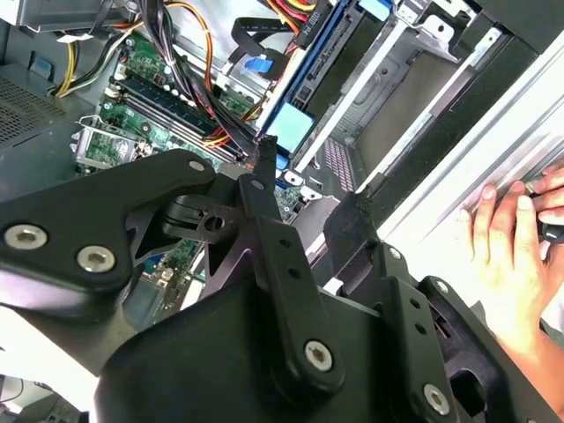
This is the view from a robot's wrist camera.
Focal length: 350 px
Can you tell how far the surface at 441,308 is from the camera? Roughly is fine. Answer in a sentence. The surface at 441,308 lies at roughly 0.11 meters from the camera.
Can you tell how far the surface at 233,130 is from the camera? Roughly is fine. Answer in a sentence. The surface at 233,130 lies at roughly 0.30 meters from the camera.
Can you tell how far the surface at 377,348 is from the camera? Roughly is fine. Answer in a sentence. The surface at 377,348 lies at roughly 0.08 meters from the camera.
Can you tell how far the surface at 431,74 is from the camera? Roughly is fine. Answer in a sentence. The surface at 431,74 lies at roughly 0.27 meters from the camera.
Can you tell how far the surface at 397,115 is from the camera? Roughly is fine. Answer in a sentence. The surface at 397,115 lies at roughly 0.29 meters from the camera.
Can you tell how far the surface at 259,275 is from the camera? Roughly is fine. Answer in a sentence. The surface at 259,275 lies at roughly 0.08 meters from the camera.
